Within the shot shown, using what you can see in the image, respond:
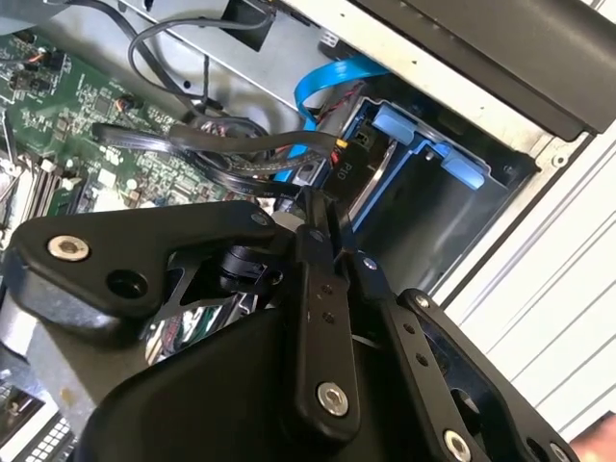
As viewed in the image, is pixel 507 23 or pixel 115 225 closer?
pixel 115 225

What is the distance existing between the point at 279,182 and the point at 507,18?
9.6 cm

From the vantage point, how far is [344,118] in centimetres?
15.6

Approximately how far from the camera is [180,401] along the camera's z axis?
61 mm

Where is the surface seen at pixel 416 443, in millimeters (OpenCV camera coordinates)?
(19, 38, 67)

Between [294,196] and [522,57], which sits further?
[294,196]

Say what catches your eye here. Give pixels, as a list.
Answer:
- black wire connector (342, 166)
- blue ribbon cable (322, 81)

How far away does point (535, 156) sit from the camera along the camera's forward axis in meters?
0.13

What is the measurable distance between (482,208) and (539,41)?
65 millimetres

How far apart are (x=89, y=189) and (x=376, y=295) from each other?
0.30 m

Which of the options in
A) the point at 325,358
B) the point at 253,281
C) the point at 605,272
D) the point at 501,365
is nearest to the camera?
the point at 325,358

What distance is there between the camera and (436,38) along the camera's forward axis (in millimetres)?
123

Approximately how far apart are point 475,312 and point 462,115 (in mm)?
257

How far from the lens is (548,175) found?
135 mm

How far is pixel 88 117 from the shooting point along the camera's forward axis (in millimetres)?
301

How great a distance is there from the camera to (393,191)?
30.0cm

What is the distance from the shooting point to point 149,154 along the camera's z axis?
11.95 inches

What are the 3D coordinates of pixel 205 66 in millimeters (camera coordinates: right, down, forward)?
(-75, -120, 280)
